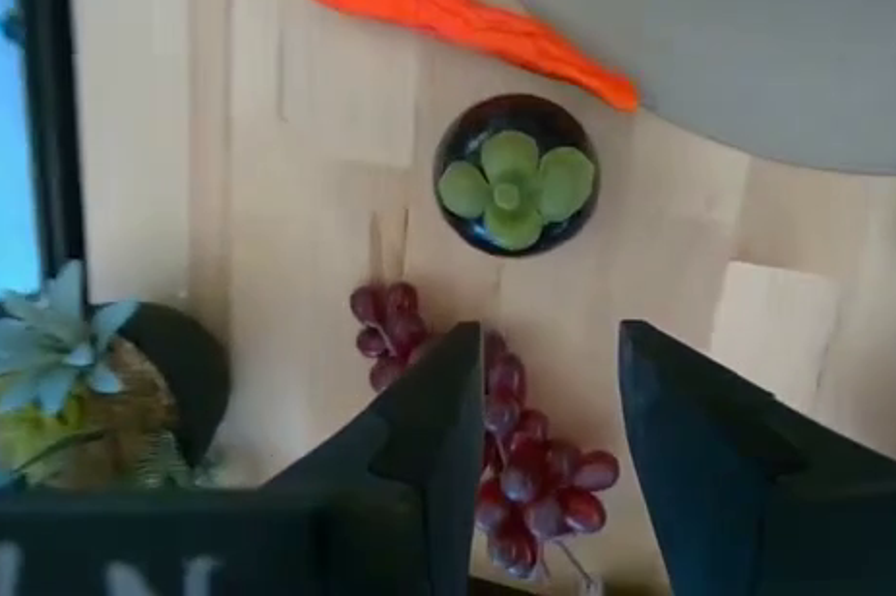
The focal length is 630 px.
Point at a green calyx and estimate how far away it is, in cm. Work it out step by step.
Pixel: (525, 190)
Opposite edges: (470, 220), (568, 148)
Size in the image = sqrt((568 - 470)^2 + (220 - 148)^2) = 122 px
True size: about 4.2 cm
Distance = focal length * true size / size in the image = 630 * 4.2 / 122 = 21.7 cm
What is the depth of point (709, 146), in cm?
25.1
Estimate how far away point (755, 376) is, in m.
0.269
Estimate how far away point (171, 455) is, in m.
0.276
